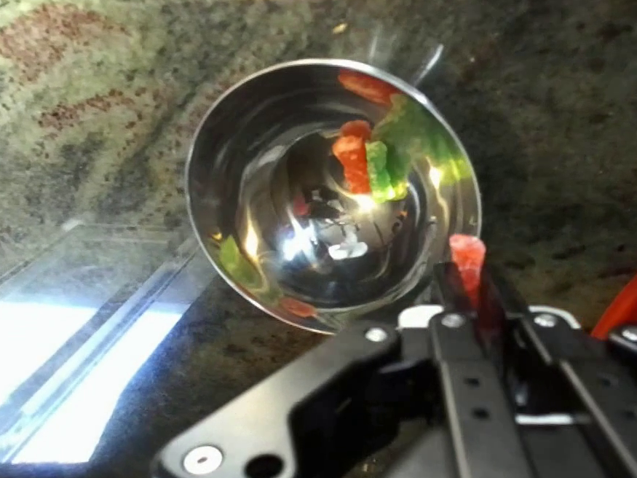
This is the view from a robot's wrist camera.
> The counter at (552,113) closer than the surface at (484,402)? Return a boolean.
false
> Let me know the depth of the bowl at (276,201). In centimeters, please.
It's roughly 25.1 centimeters from the lens.
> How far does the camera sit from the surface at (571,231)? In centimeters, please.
I'd say 25.5 centimeters.
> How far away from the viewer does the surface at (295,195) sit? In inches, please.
It's 9.9 inches away.
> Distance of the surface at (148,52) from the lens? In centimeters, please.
27.0 centimeters.
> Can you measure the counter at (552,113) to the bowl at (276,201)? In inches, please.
Approximately 5.2 inches.
